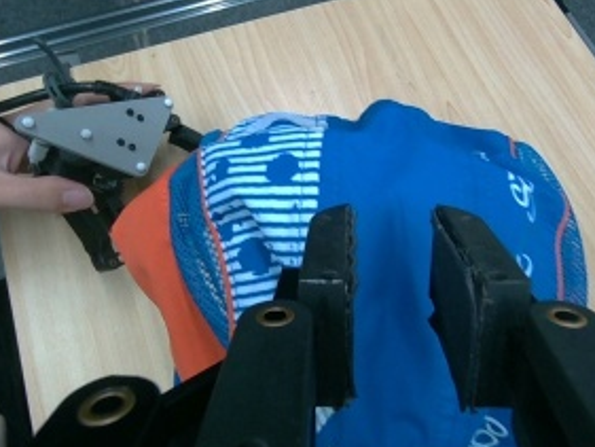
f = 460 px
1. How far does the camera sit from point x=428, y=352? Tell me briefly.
Estimated at 128mm.
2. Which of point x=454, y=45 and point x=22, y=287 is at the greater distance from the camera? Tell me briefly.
Point x=454, y=45, I'd say.
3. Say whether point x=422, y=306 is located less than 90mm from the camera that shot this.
No.
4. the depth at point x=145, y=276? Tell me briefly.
It's about 190mm away.
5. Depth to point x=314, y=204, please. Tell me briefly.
That's 130mm.
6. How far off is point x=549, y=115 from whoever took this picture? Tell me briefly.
Estimated at 433mm.
